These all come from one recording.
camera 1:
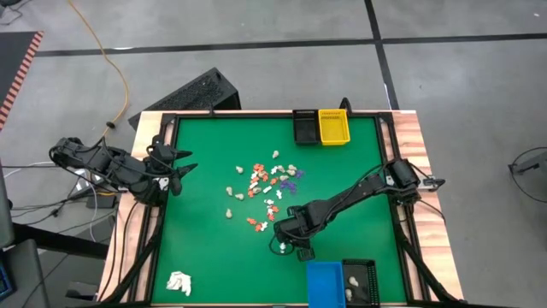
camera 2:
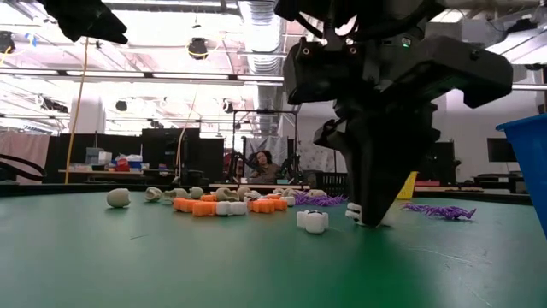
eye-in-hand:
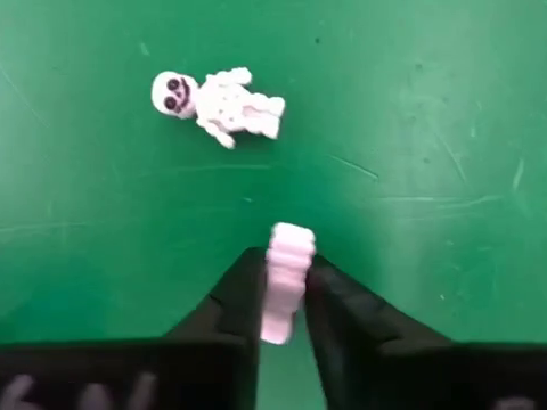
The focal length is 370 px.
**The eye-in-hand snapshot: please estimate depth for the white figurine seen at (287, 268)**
That's 97 millimeters.

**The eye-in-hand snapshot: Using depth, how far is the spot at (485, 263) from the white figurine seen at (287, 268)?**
Straight line: 63 millimeters.

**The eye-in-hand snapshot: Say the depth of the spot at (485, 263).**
It's 116 millimeters away.

